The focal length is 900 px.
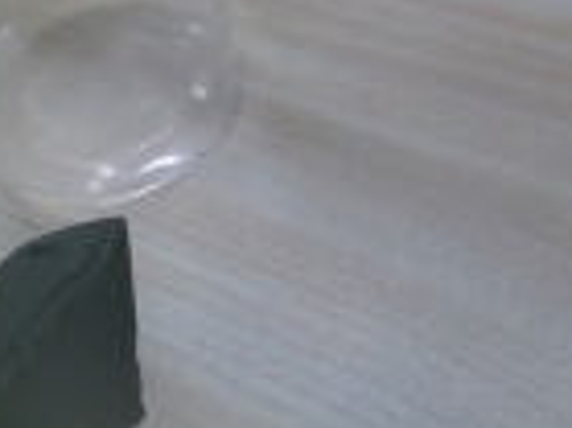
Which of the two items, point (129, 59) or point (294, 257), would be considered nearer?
point (294, 257)

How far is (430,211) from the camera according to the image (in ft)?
0.484

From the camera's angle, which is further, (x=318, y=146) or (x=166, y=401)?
(x=318, y=146)

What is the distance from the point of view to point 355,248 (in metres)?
0.146

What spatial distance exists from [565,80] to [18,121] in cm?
9.9

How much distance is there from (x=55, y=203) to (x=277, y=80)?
4.5 centimetres

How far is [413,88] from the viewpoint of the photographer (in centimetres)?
16.1

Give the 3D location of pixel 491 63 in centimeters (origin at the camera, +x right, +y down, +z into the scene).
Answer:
(3.8, -2.8, 16.2)

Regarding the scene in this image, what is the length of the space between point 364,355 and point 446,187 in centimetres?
3.3

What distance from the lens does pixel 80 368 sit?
84 mm

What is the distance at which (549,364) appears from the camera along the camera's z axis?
131 mm

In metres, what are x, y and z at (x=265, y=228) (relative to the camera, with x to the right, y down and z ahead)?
(-0.003, 0.002, 0.151)

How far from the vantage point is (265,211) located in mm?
152

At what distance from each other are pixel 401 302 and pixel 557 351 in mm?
25

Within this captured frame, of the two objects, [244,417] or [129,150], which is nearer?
[244,417]

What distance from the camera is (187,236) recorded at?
15.2cm

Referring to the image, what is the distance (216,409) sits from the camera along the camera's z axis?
13.6 centimetres
